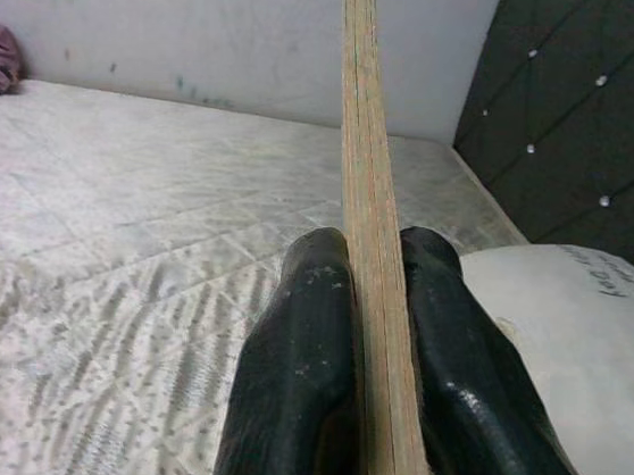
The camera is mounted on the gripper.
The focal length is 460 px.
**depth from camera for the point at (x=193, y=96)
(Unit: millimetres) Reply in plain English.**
Looking through the camera, the point at (x=193, y=96) is about 1315 millimetres away.

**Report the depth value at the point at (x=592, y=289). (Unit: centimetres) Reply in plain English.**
From the viewpoint of this photo, the point at (x=592, y=289) is 55 centimetres away.

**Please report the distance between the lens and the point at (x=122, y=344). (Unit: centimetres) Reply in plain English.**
Along the camera's viewing axis, the point at (x=122, y=344) is 57 centimetres out.

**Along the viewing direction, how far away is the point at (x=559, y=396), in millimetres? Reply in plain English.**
The estimated depth of the point at (x=559, y=396) from the camera is 446 millimetres.

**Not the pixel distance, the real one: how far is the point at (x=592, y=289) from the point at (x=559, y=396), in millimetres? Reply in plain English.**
A straight line from the point at (x=592, y=289) to the point at (x=559, y=396) would be 168 millimetres long.

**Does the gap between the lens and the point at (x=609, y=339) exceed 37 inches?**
No.

